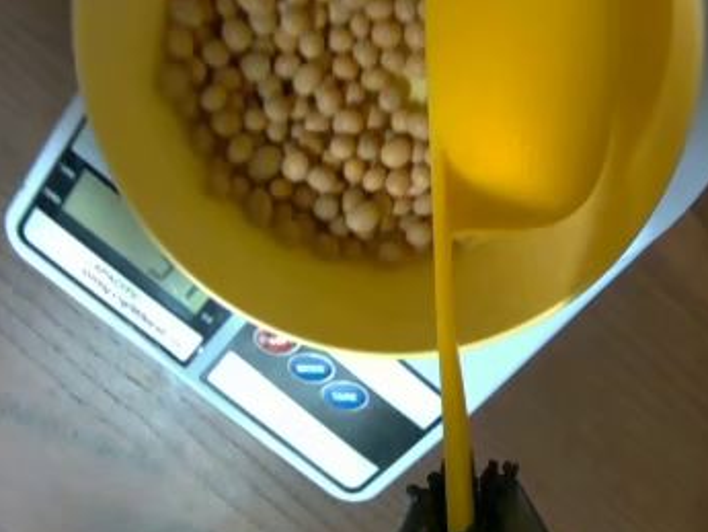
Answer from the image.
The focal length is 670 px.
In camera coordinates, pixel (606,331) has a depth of 22cm.
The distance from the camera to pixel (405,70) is 16cm.
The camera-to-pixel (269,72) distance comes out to 16cm.
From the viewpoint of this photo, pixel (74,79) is 23cm away.
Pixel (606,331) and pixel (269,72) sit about 14cm from each other.
